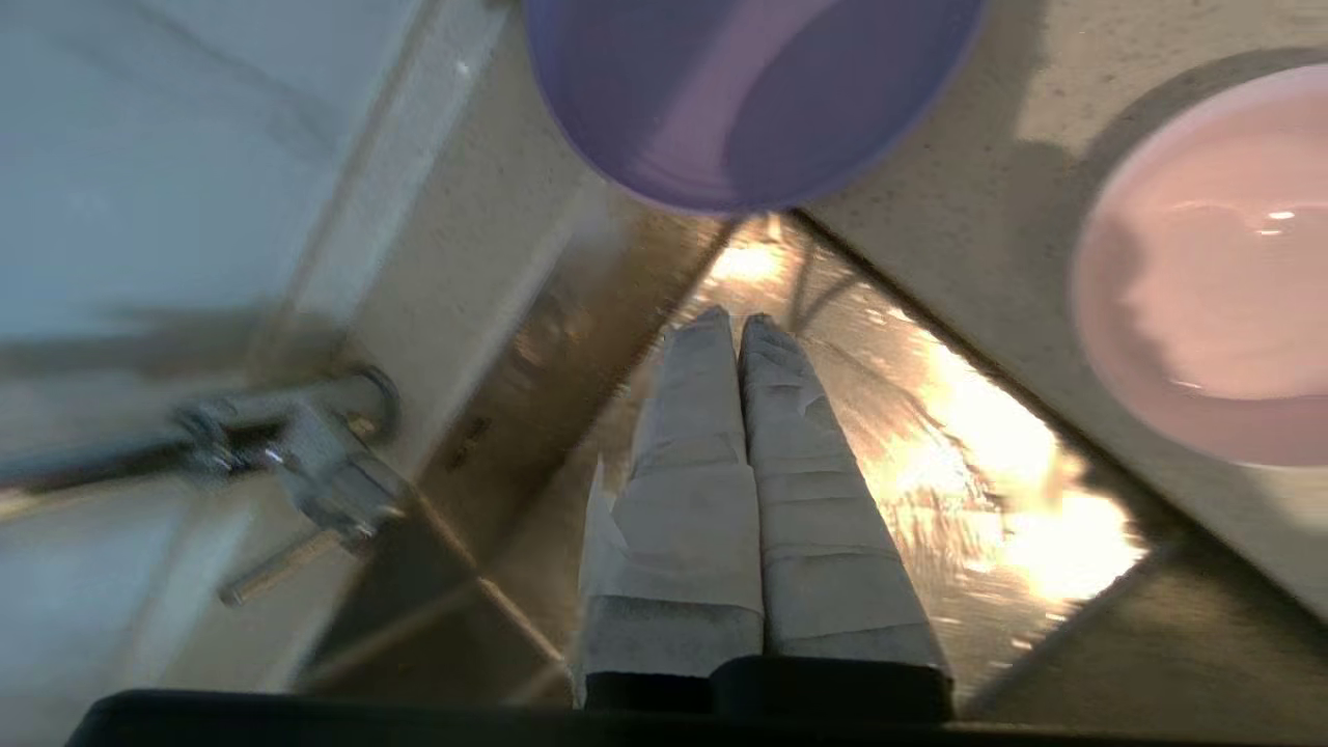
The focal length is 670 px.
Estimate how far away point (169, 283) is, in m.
0.320
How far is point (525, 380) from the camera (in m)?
0.410
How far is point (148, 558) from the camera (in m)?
0.435
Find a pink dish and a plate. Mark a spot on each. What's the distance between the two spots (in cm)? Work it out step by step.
Pink dish: pixel (1213, 271), depth ≈ 25.0 cm
Plate: pixel (748, 93), depth ≈ 30.2 cm
Difference in the image plane ≈ 19.2 cm
Depth difference = 30.2 − 25.0 = 5.2 cm
Distance = √(difference in the image plane² + depth difference²) = √(19.2² + 5.2²) = 19.9 cm
